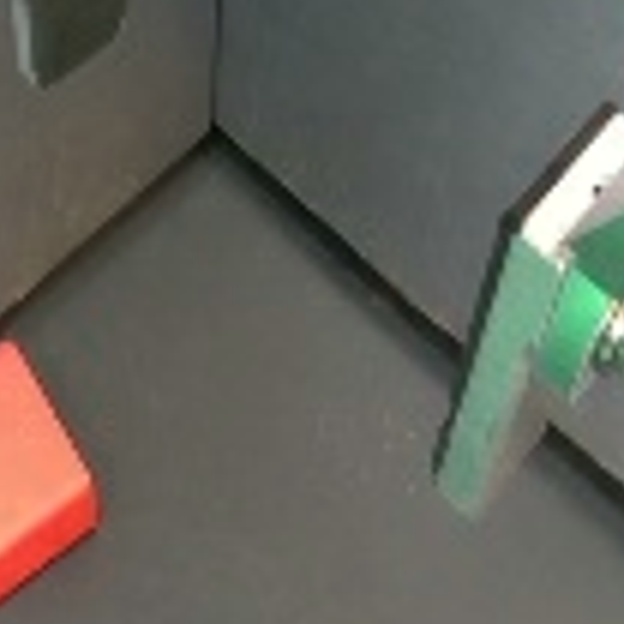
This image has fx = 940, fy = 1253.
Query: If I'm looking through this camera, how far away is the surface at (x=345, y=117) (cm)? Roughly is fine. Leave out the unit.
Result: 39
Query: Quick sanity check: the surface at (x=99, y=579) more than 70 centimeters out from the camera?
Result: No
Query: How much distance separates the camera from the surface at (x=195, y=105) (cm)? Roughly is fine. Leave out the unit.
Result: 40
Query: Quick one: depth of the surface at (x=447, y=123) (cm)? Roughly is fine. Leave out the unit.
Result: 37
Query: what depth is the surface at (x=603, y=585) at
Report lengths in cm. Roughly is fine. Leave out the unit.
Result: 33
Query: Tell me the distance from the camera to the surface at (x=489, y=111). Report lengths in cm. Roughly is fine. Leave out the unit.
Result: 36
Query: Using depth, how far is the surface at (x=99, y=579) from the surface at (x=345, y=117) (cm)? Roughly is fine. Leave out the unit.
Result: 17
